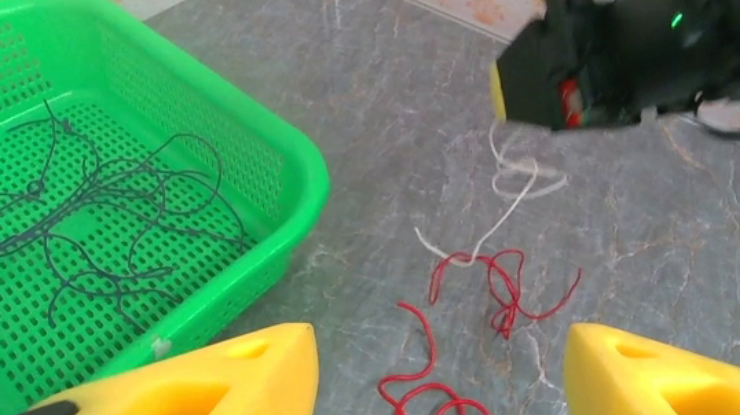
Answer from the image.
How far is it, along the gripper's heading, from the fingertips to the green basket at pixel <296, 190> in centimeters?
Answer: 25
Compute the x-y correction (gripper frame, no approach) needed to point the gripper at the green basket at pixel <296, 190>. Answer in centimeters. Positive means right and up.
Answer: -10, -12
